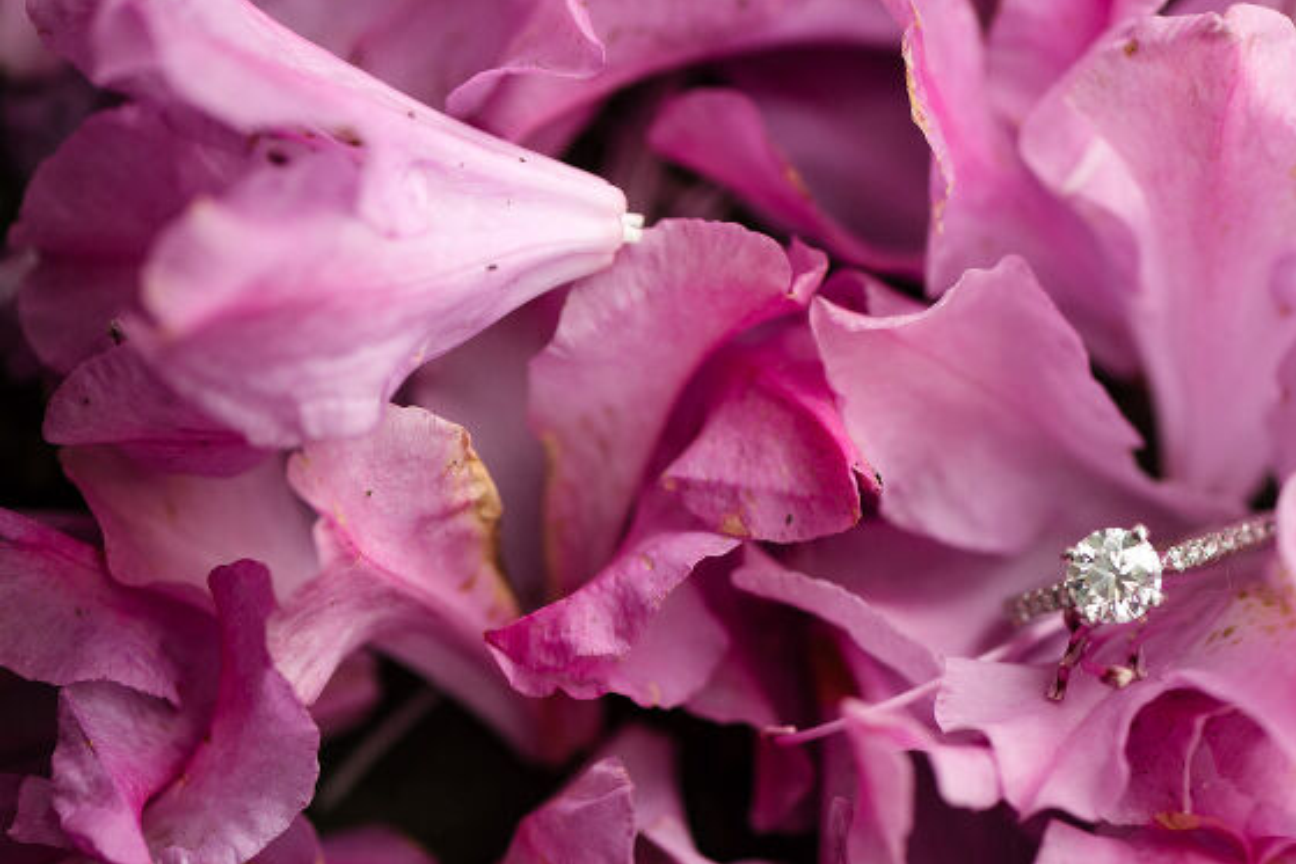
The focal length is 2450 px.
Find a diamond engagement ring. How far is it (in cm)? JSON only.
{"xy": [1125, 582], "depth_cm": 16.4}
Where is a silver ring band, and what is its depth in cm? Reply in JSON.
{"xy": [1169, 564], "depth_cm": 16.8}
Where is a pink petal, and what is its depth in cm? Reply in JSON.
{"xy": [1202, 211], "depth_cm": 16.8}
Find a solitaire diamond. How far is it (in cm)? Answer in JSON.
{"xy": [1114, 575], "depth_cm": 16.4}
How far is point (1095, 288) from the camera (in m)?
0.183
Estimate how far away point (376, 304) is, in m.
0.147
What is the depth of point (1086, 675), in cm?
16.4
